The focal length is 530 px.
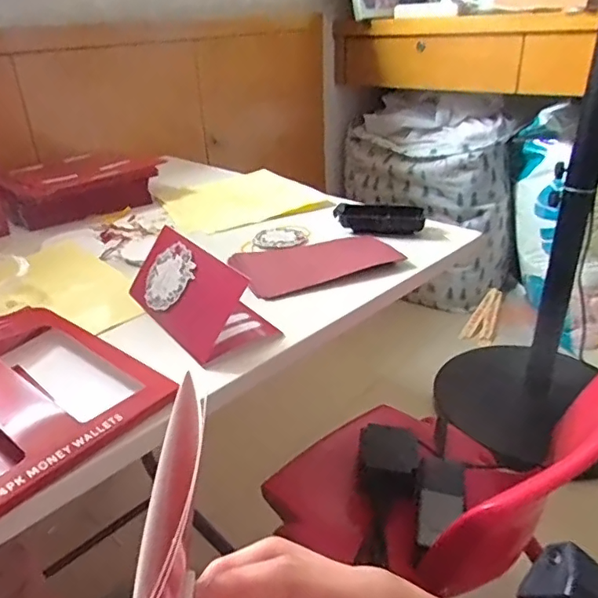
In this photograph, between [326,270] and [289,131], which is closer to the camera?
[326,270]

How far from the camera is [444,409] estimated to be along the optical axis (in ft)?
4.274

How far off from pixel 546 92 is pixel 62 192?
43.56 inches

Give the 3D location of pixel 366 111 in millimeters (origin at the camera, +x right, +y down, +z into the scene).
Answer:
(197, -553, 1585)

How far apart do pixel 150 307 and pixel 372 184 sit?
3.902 feet

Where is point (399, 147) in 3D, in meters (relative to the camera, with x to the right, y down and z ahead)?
(0.282, -0.430, 1.536)

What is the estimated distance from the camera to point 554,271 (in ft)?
3.978

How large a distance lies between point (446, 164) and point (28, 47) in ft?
3.332

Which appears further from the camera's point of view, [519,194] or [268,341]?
[519,194]

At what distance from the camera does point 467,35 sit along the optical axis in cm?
131.5

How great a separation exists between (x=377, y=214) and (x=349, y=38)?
0.977 metres

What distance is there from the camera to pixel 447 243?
70.2 centimetres

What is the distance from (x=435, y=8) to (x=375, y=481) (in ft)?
4.059

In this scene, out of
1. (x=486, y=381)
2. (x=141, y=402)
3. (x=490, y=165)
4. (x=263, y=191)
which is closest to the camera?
(x=141, y=402)

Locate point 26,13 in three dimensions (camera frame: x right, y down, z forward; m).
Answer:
(-0.498, -0.520, 0.959)

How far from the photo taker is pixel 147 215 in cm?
80.9

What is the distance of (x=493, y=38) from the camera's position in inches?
50.24

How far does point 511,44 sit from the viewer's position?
4.139ft

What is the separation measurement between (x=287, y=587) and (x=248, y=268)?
0.438 metres

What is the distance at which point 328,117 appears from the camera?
1.607 m

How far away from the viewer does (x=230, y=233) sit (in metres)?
0.740

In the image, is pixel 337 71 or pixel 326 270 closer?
pixel 326 270

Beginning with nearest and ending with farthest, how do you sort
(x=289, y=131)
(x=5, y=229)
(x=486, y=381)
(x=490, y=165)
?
(x=5, y=229)
(x=486, y=381)
(x=490, y=165)
(x=289, y=131)
